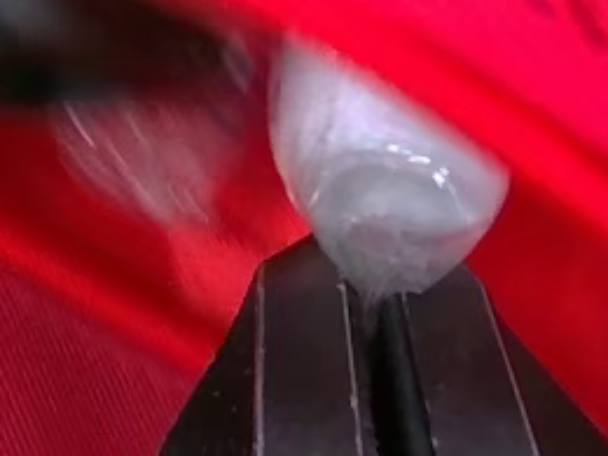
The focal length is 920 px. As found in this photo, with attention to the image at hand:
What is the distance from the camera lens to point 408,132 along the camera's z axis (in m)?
0.073

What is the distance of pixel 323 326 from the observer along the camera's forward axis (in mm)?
72

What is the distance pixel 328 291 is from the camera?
75 mm

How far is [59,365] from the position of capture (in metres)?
0.108

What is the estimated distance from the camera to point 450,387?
0.069 metres

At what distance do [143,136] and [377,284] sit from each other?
1.50 inches

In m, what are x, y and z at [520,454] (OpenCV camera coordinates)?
(0.015, 0.016, 0.065)

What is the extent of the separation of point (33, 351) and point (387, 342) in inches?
2.08

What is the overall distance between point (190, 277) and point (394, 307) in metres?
0.039

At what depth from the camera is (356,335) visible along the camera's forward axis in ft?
0.235

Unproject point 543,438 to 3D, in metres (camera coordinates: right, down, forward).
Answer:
(0.017, 0.015, 0.066)

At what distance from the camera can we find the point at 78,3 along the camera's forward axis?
2.64 inches

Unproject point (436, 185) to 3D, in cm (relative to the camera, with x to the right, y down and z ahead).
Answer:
(1.0, -0.3, 7.2)

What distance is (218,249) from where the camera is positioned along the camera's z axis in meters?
0.105

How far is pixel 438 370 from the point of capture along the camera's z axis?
0.228 ft
